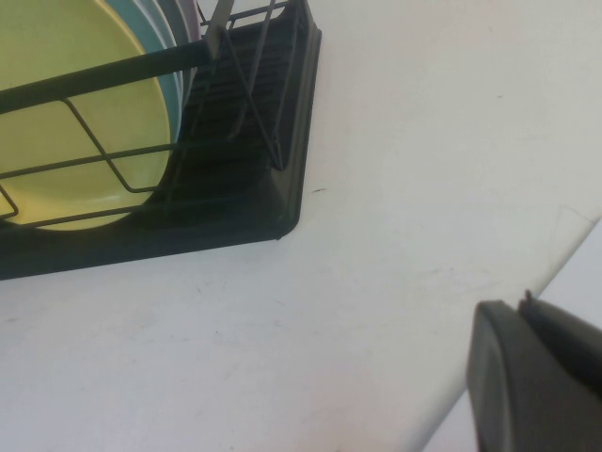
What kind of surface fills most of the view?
A plain white tabletop
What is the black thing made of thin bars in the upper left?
It is a wire rack, like a dish rack, holding plates.
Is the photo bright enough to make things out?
Yes, the light is good enough to see things clearly.
how far apart the point at (x=451, y=75) and the point at (x=464, y=287)
Use metres. Roughly is fine. Number only.
0.20
Using depth, how far is the point at (x=463, y=101) from the yellow plate @ (x=66, y=113) in metres? Roughly is fine. Number only.
0.27
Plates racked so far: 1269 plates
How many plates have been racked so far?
1269 plates
